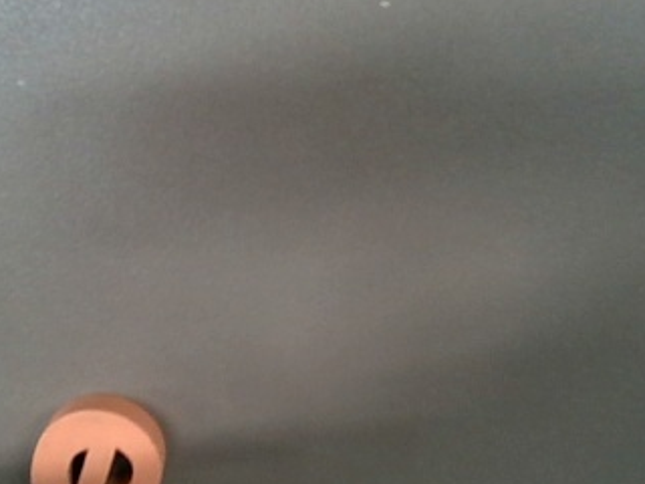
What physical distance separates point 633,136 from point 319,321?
67 mm

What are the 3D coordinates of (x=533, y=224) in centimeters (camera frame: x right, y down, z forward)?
(3.9, -0.3, 15.2)

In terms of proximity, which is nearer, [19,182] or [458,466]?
[19,182]

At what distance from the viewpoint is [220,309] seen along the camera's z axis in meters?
0.150

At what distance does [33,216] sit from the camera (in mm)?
143

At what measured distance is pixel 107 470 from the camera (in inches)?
5.81

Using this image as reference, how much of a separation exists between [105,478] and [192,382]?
25 mm

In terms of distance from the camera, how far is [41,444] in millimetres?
145

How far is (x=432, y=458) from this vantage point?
0.162 meters

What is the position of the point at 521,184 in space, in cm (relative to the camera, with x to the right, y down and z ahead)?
(3.6, -1.1, 15.0)

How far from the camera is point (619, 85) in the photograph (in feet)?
0.485

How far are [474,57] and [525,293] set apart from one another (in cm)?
4.6

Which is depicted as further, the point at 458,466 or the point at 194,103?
the point at 458,466

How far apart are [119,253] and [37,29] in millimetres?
44

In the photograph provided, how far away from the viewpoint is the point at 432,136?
0.481 ft

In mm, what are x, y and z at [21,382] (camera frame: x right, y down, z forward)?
(-60, 28, 150)

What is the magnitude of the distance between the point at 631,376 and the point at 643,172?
0.132 feet

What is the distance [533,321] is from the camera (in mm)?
157

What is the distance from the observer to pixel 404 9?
0.141m

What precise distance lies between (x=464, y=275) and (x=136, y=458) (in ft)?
0.238
